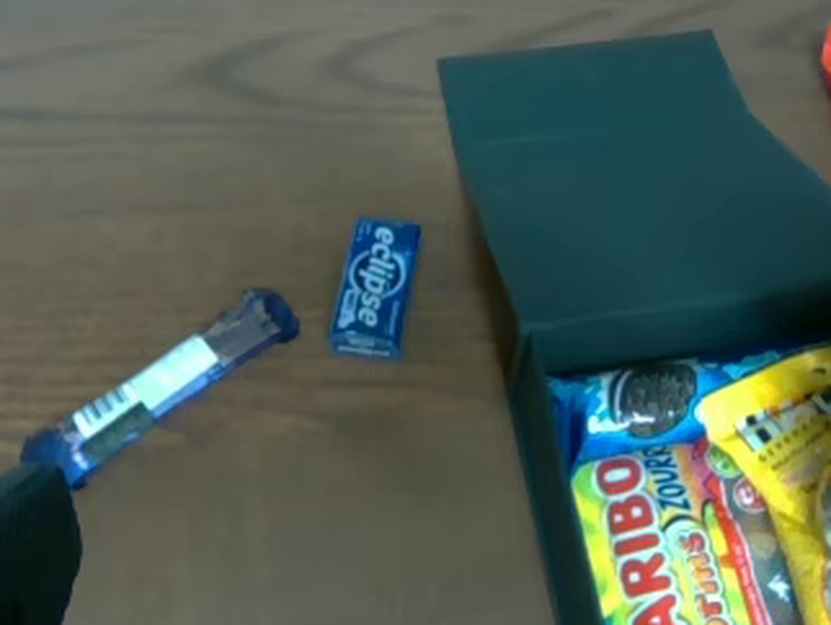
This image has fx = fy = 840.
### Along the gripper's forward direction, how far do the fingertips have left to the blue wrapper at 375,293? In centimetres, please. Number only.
32.2

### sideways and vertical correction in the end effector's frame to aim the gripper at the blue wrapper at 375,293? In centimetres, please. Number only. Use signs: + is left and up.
(4.3, -16.7)

